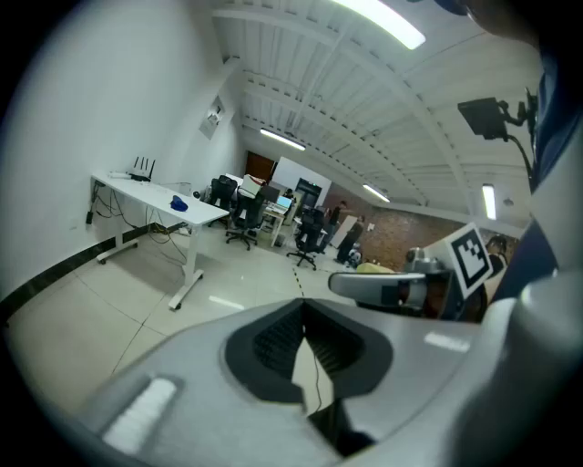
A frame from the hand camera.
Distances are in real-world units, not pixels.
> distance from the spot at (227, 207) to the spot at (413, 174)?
About 4.31 m, straight-line.
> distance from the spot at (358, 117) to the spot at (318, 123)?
About 0.75 m, straight-line.
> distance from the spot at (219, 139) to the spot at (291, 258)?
About 2.74 m, straight-line.
